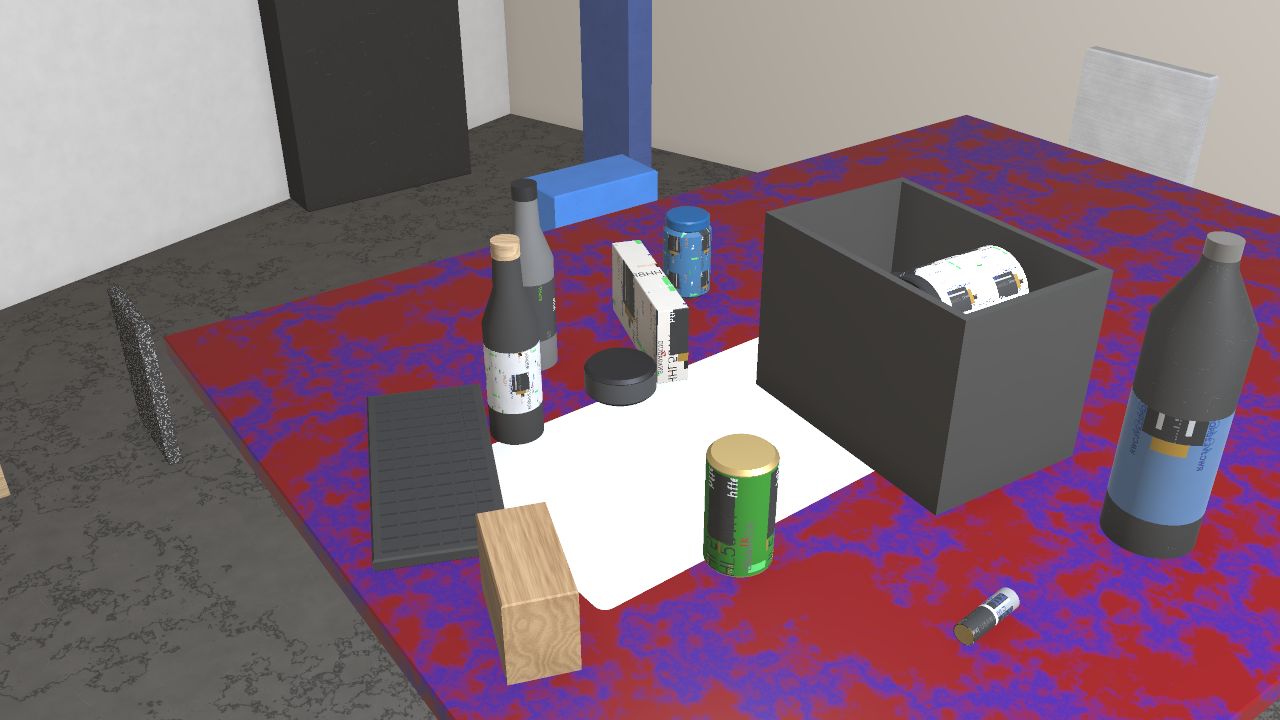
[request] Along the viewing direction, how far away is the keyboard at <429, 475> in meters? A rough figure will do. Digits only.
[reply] 1.2
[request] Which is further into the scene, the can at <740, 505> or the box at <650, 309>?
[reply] box
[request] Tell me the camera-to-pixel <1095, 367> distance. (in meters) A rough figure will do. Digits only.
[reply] 1.4
